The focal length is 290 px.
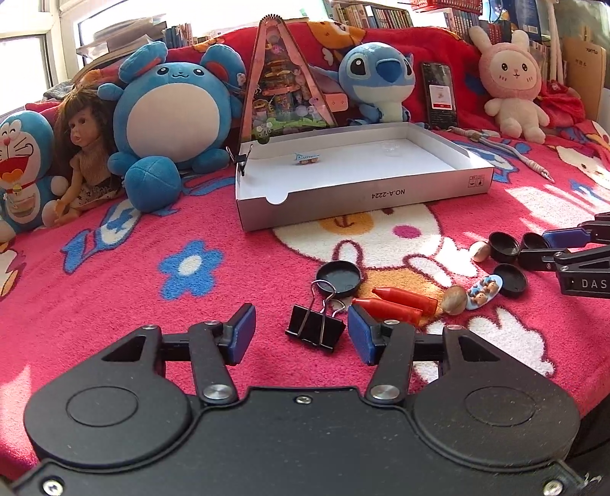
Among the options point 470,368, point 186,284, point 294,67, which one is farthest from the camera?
point 294,67

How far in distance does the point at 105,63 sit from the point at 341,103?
473mm

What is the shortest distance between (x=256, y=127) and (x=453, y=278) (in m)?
0.393

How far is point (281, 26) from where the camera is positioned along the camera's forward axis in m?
0.352

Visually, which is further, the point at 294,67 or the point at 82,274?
the point at 294,67

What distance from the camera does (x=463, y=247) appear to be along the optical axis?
0.741 feet

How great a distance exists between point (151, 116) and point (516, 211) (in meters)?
0.498

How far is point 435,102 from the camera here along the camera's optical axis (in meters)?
0.527

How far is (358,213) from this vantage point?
283 millimetres

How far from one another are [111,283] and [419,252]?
28.6 cm

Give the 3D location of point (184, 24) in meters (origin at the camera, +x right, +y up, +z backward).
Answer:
(-0.233, 0.424, -0.404)

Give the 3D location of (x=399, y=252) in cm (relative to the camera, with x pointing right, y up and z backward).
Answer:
(8.1, -1.0, -22.9)

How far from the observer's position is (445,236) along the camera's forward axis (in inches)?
9.41

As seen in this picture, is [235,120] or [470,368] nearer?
[470,368]

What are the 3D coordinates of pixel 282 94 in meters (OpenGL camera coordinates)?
(-0.034, 0.245, -0.435)

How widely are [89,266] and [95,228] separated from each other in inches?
3.67

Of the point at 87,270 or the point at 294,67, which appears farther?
the point at 294,67

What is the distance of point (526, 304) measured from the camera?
6.46 inches

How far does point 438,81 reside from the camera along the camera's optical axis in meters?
0.513

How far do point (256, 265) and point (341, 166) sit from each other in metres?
0.214

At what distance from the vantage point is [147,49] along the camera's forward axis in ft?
1.019

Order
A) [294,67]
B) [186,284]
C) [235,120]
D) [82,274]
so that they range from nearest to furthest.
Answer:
[186,284] < [82,274] < [294,67] < [235,120]

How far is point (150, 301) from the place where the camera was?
0.207m
